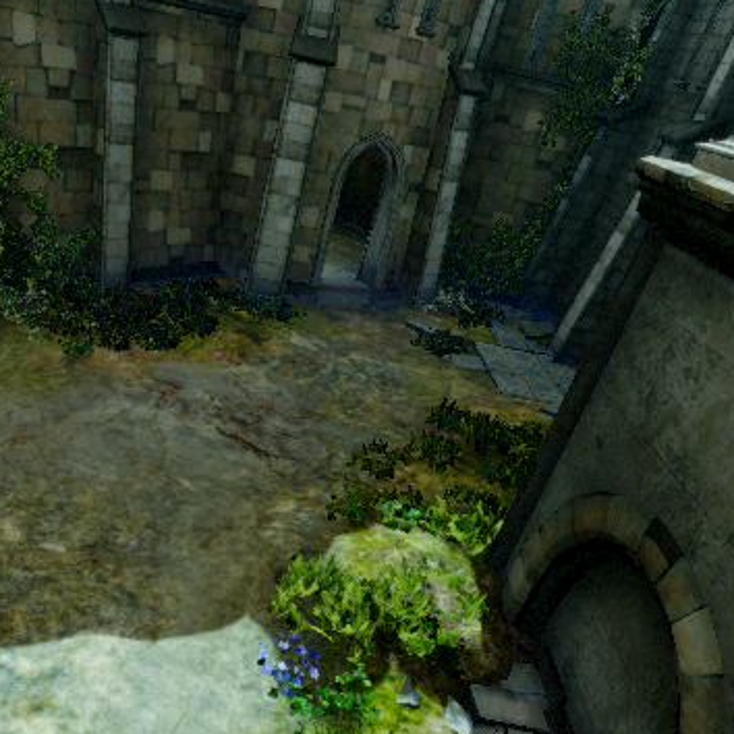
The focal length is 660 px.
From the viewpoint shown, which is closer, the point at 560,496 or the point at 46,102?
the point at 560,496

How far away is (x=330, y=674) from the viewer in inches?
261

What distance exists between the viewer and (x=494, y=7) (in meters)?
16.6

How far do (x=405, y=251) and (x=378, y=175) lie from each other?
22.2 ft

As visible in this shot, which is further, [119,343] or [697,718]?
[119,343]

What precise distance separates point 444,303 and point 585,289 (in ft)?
11.8

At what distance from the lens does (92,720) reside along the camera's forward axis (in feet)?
17.1

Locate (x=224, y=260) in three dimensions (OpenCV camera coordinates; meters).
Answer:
(-3.70, -2.69, 16.74)

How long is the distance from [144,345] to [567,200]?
12.4 metres

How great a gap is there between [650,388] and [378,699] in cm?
397

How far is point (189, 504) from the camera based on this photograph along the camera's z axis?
8.53 m

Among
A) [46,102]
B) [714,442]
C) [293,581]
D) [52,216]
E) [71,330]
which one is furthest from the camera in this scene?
[52,216]

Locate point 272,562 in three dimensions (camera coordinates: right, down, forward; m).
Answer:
(-1.15, 2.36, 7.72)

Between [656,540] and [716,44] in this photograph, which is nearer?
[656,540]

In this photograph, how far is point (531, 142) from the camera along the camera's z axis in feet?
62.5

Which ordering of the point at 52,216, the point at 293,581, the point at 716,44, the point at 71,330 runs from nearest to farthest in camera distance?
the point at 293,581
the point at 71,330
the point at 52,216
the point at 716,44

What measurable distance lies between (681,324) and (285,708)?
5.05m

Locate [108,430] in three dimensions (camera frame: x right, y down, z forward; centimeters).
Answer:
(-392, 96, 950)

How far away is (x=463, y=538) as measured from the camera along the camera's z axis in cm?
885

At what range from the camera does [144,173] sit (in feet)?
46.9

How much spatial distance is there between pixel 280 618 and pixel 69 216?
1002cm

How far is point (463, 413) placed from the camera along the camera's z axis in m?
12.5

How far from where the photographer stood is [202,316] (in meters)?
13.6
